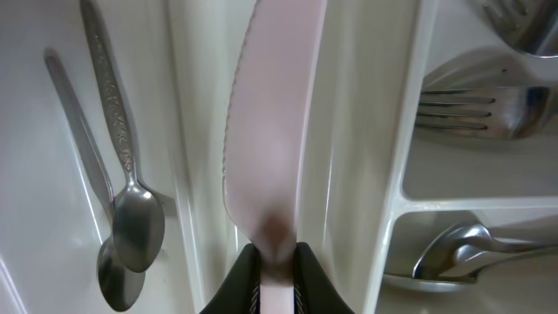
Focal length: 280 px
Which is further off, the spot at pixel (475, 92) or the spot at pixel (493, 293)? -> the spot at pixel (493, 293)
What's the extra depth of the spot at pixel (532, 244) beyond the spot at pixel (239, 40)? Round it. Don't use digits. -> five centimetres
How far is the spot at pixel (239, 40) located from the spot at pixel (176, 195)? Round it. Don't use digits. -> nine centimetres
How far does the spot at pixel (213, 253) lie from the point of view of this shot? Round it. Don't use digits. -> eighteen centimetres
